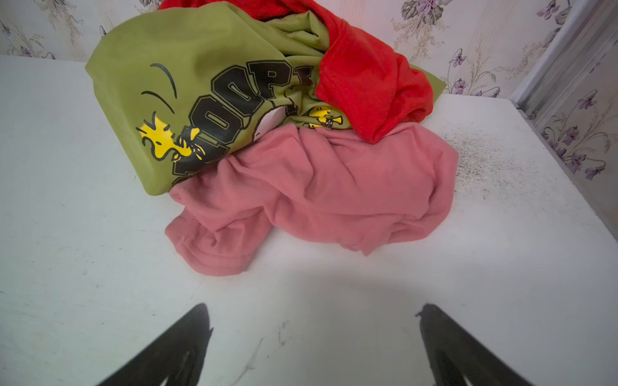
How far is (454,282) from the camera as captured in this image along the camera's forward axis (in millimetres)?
174

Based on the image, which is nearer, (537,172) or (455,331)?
(455,331)

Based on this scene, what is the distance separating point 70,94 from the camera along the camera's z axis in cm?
35.6

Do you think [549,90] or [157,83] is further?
[549,90]

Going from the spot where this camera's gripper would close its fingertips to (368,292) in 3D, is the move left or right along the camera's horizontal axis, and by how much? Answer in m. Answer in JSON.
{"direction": "right", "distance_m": 0.044}

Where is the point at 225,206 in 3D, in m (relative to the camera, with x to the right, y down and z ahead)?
(-0.071, 0.012, 0.176)

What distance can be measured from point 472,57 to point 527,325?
0.38 m

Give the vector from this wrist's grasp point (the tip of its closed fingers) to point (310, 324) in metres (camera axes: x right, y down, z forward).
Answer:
(-0.001, 0.040, 0.061)

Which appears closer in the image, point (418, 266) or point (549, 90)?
point (418, 266)

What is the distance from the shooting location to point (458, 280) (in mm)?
175

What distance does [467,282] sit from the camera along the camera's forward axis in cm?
17.3

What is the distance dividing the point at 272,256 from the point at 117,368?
0.12 m

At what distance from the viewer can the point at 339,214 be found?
0.18m

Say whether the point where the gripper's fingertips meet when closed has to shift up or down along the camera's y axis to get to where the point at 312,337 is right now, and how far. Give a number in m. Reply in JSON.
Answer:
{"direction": "down", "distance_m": 0.045}

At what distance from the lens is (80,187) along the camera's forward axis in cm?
23.4

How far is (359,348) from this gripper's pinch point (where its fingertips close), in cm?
7.9

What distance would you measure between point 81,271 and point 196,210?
0.11 m

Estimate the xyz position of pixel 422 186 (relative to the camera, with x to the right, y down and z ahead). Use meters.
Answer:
(0.099, -0.004, 0.197)

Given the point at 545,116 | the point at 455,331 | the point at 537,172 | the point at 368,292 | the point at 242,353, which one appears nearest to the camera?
the point at 455,331

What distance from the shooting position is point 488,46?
34.4 cm

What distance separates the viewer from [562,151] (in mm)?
334

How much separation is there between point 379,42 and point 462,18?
164mm

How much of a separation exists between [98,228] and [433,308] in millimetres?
275

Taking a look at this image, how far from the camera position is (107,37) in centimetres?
15.8

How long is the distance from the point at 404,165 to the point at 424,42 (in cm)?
27.2

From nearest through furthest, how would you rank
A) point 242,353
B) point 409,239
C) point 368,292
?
point 242,353, point 368,292, point 409,239

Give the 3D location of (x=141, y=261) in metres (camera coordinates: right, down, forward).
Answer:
(-0.146, 0.056, 0.184)
